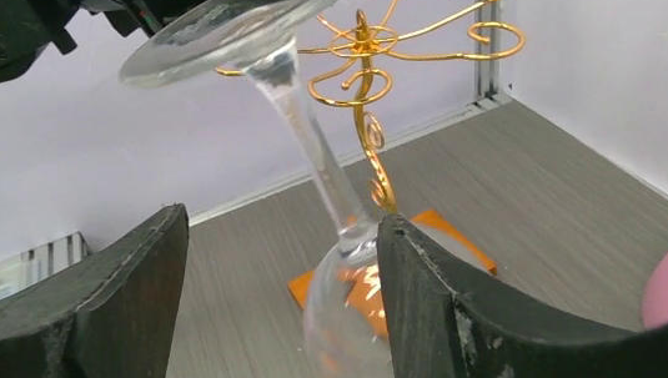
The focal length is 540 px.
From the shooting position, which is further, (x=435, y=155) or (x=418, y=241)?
(x=435, y=155)

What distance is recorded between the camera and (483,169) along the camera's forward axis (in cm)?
78.5

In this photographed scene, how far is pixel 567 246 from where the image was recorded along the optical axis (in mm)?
659

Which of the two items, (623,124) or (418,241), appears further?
(623,124)

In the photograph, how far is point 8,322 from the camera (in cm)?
6.9

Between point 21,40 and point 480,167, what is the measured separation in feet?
2.12

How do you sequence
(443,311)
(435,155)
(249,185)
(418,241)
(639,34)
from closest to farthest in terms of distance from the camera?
(443,311) < (418,241) < (639,34) < (435,155) < (249,185)

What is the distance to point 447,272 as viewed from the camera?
10.1 centimetres

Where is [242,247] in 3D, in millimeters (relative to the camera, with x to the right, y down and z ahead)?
(-126, 80, 737)

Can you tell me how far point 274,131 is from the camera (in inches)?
33.59

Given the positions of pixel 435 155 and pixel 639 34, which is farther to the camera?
pixel 435 155

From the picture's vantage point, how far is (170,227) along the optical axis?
0.13 metres

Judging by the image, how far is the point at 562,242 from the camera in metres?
0.67

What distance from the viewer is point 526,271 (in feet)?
2.10

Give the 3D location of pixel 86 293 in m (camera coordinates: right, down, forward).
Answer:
(-0.040, 0.017, 0.085)

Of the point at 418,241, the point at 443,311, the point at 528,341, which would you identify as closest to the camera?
the point at 528,341

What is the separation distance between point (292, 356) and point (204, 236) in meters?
0.25

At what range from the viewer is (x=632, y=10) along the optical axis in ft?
2.14

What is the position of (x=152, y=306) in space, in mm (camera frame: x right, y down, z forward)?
(-39, 25, 115)

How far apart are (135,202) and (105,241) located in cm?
8.4

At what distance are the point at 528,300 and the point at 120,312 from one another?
0.07 m

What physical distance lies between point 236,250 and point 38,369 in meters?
0.68

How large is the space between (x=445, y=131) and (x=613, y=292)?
35.5 centimetres
